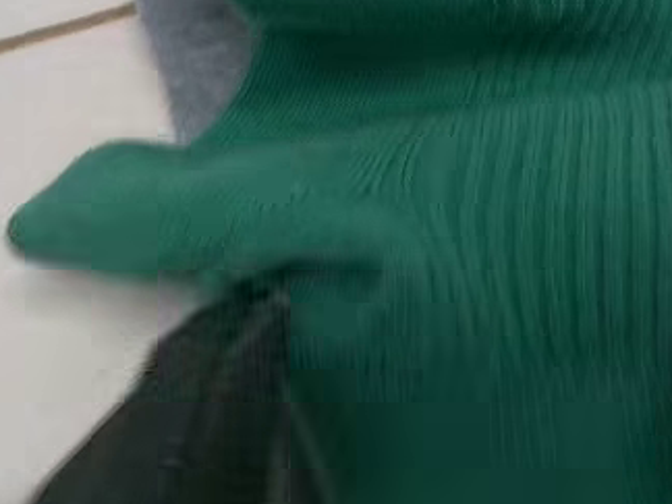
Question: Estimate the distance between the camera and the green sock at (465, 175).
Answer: 9.8 centimetres.

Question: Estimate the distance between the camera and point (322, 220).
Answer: 9.5 centimetres.

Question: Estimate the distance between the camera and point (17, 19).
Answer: 16.6 centimetres.

